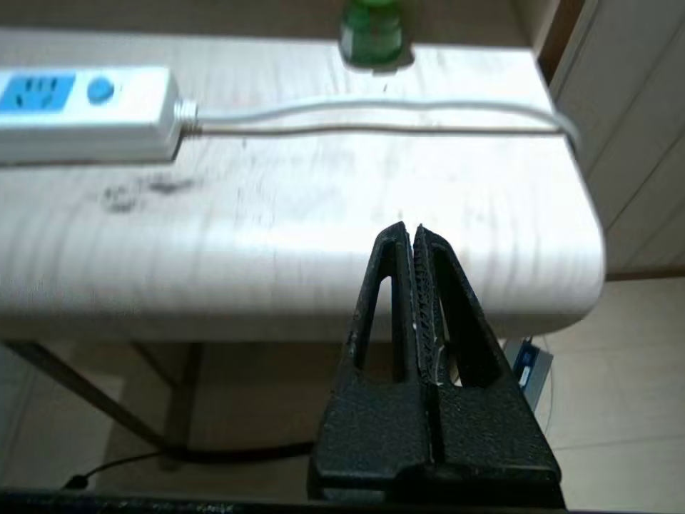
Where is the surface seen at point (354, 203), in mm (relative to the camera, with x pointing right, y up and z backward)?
(7, 32, -271)

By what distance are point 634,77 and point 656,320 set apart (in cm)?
66.3

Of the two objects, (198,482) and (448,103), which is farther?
(198,482)

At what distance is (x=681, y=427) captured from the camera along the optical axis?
34.10 inches

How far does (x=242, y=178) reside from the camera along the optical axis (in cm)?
28.2

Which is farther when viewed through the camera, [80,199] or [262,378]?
[262,378]

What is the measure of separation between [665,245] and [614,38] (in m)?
0.549

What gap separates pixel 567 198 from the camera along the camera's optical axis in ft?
0.885

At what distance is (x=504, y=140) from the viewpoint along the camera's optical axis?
0.294 metres

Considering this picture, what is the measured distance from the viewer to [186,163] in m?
0.289

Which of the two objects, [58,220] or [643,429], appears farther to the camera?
[643,429]

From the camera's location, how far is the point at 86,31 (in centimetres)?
35.1

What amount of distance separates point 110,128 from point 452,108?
0.206m

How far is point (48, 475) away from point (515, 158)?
97.8cm

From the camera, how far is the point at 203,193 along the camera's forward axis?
0.906 ft

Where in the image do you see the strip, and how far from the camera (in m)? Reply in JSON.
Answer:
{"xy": [41, 108], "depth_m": 0.260}

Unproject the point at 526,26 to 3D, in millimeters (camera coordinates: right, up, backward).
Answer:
(142, 179, -344)

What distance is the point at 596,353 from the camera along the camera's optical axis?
3.133 feet
